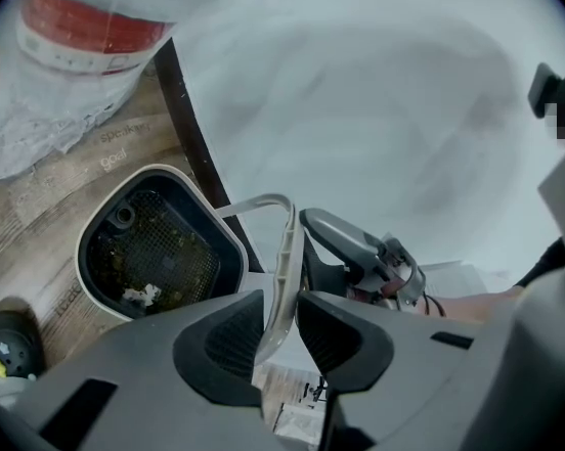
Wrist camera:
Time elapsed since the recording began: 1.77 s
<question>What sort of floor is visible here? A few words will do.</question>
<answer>wood-look floor with printed words</answer>
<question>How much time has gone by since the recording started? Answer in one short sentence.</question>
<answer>1.77 seconds have gone by since the recording started.</answer>
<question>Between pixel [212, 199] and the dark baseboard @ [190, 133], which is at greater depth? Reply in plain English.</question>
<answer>Pixel [212, 199], it's more distant.</answer>
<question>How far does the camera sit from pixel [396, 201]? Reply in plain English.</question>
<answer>Around 32.7 centimetres.</answer>
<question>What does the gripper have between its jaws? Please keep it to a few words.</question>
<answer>a pale, curved handle</answer>
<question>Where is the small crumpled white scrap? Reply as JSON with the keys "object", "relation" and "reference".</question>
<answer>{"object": "crumpled white scrap", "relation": "in", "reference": "dark-lined container with a pale rim"}</answer>
